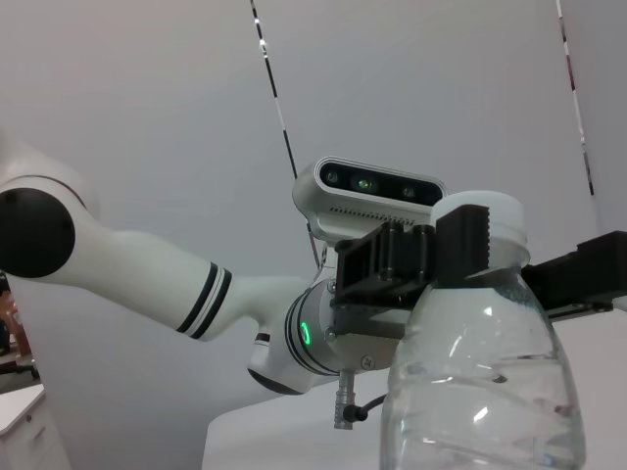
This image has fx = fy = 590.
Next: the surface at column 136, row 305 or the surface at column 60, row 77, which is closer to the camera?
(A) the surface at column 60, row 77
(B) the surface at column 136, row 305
(B) the surface at column 136, row 305
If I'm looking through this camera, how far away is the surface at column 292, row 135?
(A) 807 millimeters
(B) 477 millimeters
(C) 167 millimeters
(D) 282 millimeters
(A) 807 millimeters
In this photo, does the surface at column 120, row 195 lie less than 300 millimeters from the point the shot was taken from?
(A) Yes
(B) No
(B) No
